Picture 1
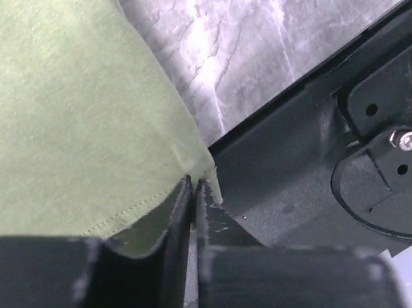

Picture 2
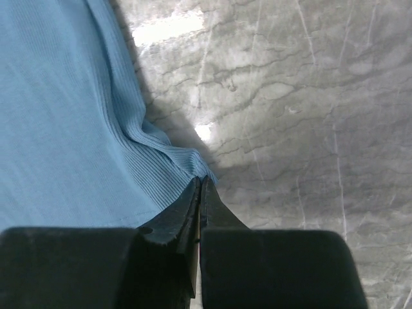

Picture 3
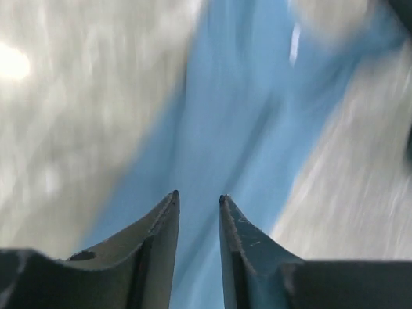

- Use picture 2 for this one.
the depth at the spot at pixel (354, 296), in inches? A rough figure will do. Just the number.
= 1
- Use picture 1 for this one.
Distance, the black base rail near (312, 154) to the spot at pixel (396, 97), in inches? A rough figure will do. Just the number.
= 2
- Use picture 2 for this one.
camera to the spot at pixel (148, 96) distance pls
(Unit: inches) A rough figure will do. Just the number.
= 6
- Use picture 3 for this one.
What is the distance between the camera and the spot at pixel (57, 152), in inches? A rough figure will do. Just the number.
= 10
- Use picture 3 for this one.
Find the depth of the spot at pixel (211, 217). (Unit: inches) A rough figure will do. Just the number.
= 13
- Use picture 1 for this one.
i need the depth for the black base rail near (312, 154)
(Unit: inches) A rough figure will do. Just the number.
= 6
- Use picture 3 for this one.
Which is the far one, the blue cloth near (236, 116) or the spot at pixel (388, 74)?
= spot at pixel (388, 74)
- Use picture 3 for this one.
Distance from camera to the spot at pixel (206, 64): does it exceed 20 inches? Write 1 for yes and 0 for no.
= 0
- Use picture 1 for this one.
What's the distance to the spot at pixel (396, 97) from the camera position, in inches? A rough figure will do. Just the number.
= 6
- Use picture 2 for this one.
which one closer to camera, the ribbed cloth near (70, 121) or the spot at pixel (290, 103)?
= spot at pixel (290, 103)
